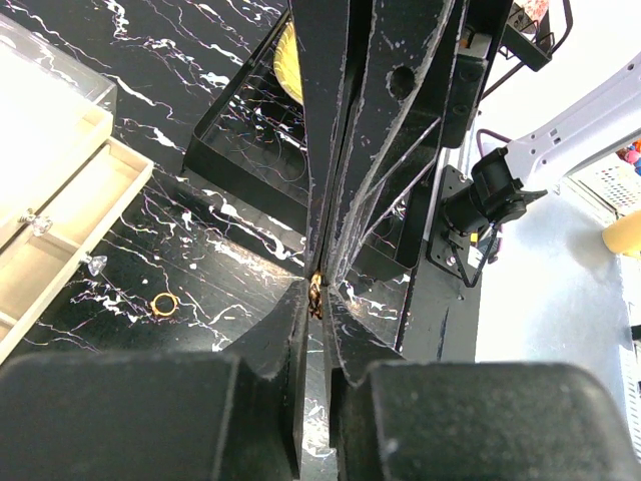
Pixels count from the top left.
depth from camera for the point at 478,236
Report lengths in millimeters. 620 millimeters
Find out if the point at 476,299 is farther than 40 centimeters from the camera Yes
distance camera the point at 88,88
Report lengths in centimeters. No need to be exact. 32 centimeters
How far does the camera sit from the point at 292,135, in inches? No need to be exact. 21 inches
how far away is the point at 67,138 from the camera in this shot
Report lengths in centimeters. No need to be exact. 33 centimeters
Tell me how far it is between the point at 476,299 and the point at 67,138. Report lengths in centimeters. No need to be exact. 54 centimeters
